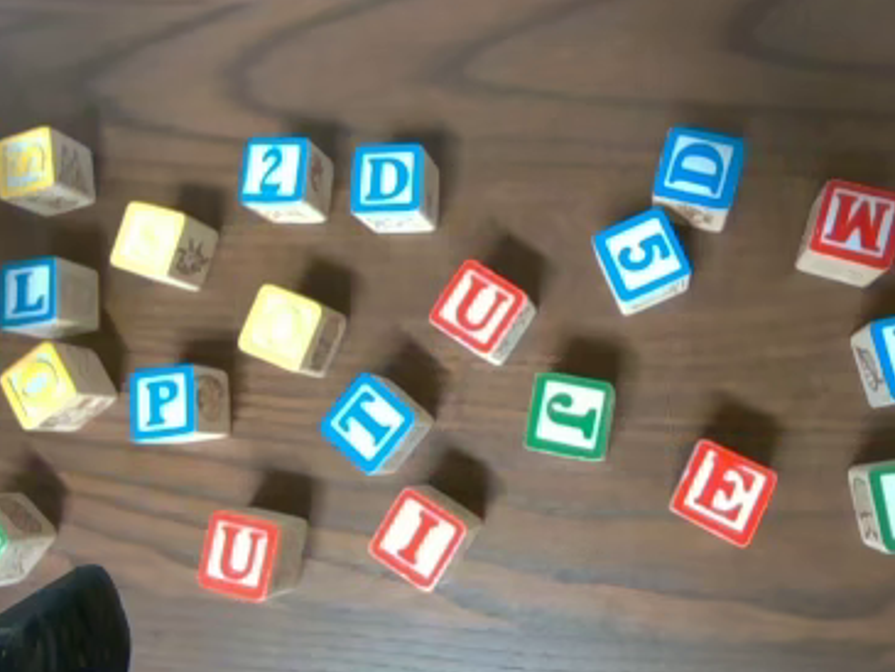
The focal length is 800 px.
If you push the light-wood cube located at (42, 160) toward the centre of the photo, on which side of it are you, right or left?
left
Would a small pan to the right move the light-wood cube located at (42, 160) closer to the edge of the picture?
yes
